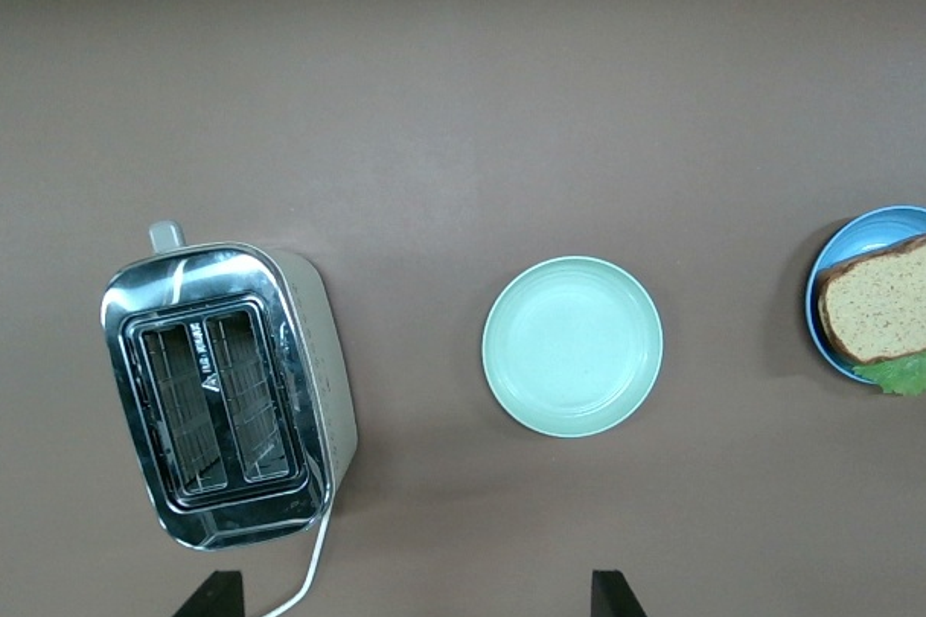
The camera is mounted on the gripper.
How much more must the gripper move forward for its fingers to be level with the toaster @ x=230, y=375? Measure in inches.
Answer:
12.7
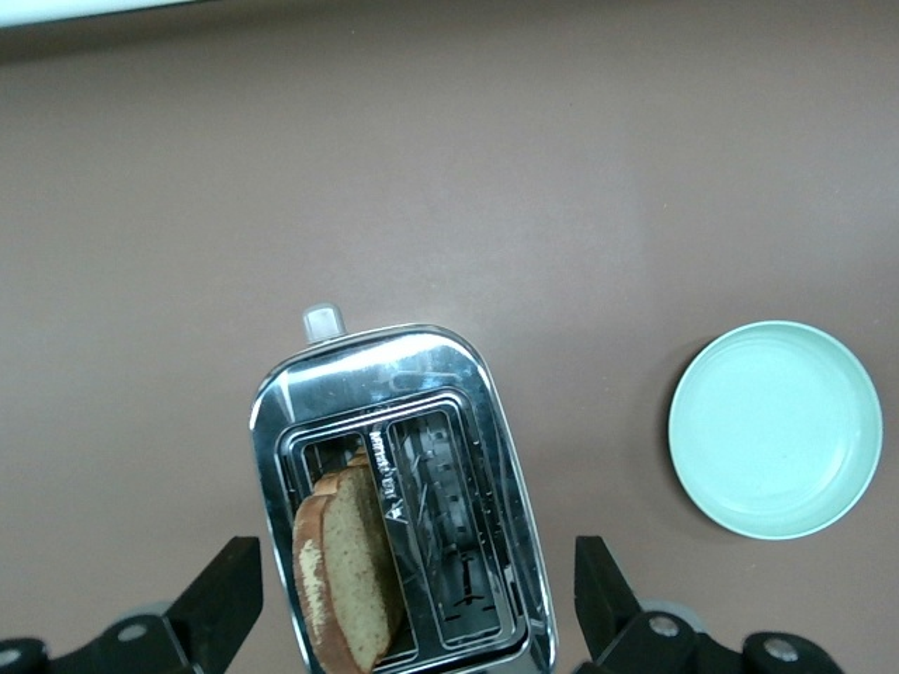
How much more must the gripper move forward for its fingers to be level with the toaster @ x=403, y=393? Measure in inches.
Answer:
6.2
